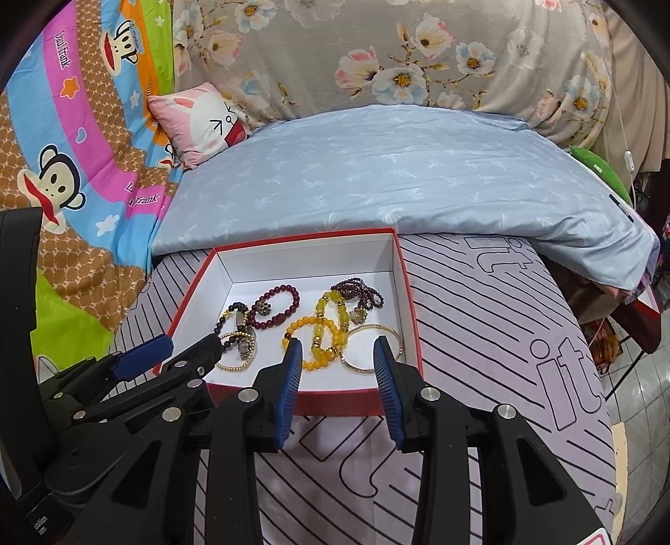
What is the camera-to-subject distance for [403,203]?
14.47 inches

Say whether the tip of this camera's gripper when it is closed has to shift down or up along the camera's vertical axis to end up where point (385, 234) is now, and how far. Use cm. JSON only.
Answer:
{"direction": "up", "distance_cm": 9.0}

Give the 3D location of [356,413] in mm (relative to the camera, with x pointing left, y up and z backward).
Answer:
(-16, -107, -193)

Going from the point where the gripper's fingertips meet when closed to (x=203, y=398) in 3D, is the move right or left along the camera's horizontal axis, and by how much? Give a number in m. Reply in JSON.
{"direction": "left", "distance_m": 0.053}

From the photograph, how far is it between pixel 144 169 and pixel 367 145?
640 millimetres

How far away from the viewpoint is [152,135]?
0.600 meters

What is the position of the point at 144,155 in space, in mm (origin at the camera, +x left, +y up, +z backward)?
(568, 373, -541)

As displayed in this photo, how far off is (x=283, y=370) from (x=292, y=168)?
539mm

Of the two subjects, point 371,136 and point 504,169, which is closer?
point 504,169

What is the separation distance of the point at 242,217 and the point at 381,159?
0.318 metres

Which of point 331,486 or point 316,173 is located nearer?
point 331,486

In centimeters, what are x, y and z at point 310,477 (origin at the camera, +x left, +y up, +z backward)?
(2.2, -15.9, -16.8)

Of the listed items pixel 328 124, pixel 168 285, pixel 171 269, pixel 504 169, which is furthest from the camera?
pixel 328 124

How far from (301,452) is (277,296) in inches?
7.45

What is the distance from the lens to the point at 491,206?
1.135 ft

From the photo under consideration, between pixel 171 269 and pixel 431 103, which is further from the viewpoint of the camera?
pixel 431 103

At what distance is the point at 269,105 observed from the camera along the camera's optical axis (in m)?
0.884

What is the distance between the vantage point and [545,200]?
13.95 inches

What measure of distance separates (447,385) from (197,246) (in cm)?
42.8

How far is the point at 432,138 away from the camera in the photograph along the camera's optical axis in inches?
24.16

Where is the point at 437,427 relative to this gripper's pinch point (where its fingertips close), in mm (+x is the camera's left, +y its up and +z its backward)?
(-27, -4, 69)

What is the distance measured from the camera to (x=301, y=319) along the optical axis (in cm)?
28.3

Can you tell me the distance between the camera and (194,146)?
0.715 metres

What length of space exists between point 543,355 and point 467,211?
230mm

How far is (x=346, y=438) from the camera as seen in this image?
190 millimetres

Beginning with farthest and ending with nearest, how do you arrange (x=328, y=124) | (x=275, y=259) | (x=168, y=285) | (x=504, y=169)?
(x=328, y=124)
(x=504, y=169)
(x=168, y=285)
(x=275, y=259)

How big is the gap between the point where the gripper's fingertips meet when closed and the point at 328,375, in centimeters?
11.7
